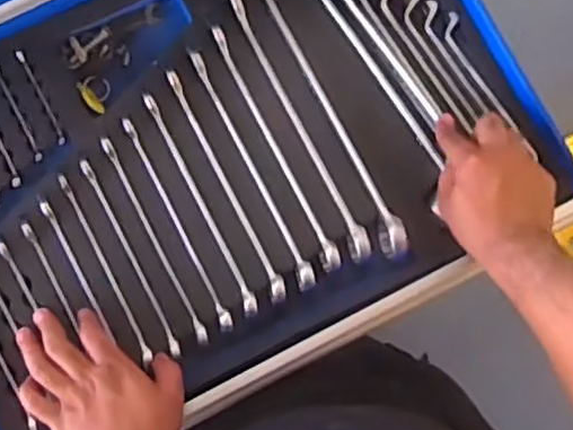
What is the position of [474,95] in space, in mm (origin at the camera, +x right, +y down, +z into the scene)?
(177, -116, 758)

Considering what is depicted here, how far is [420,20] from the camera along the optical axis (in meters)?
0.77

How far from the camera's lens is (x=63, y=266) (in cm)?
67.8

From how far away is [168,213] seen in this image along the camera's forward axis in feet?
2.30

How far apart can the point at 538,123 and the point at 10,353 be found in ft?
1.77

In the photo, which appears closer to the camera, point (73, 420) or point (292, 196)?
point (73, 420)

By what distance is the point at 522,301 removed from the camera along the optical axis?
0.62 metres

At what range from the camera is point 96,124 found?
69.3 centimetres

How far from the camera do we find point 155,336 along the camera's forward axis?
2.246ft

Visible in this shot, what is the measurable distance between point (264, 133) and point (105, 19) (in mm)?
195

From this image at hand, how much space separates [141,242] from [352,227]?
0.20 m

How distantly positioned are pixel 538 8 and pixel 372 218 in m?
1.37

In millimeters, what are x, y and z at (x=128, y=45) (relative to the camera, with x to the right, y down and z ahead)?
(-158, -167, 736)

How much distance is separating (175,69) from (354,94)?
0.568 feet

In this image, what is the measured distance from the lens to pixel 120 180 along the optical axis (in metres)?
0.69

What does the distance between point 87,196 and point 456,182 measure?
12.92 inches

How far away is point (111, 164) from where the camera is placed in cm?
69.3

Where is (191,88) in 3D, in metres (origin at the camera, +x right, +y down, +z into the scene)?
(-0.092, -0.119, 0.711)

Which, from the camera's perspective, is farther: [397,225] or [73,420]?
[397,225]

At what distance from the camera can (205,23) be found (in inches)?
27.99
